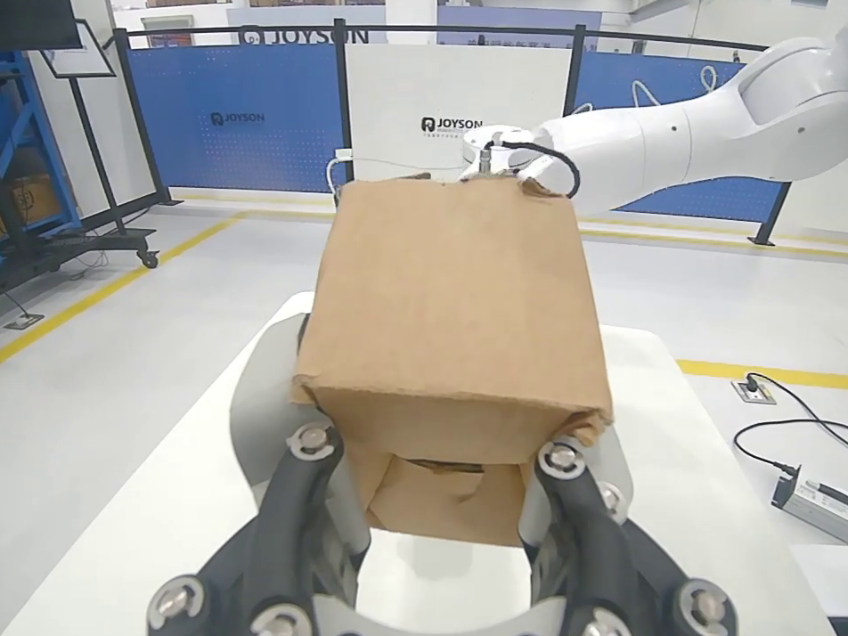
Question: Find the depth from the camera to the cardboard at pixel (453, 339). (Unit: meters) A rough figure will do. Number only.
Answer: 0.09

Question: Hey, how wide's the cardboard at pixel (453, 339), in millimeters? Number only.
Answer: 66

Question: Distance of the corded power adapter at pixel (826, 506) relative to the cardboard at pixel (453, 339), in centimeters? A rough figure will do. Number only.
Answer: 139

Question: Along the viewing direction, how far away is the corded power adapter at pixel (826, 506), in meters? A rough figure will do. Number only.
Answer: 1.02

